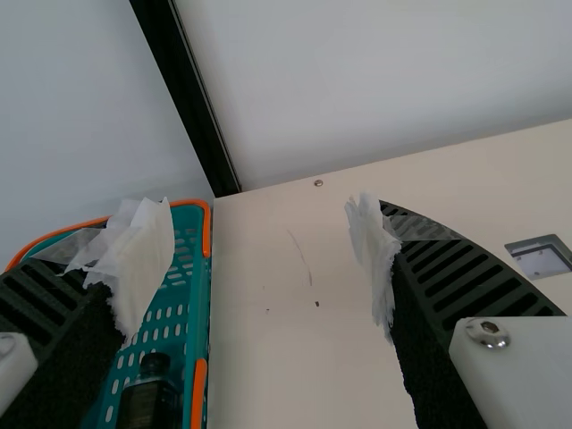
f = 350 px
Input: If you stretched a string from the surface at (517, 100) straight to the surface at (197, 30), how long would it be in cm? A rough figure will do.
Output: Roughly 51 cm
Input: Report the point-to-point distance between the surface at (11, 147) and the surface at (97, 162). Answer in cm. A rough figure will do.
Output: Roughly 12 cm
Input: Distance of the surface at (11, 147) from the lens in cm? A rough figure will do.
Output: Roughly 53 cm
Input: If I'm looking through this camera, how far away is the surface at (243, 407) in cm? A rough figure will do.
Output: Roughly 35 cm
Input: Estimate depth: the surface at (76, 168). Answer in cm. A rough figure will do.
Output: Roughly 57 cm
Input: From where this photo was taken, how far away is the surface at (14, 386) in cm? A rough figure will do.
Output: Roughly 6 cm
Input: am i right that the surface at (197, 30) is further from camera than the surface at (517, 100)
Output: No
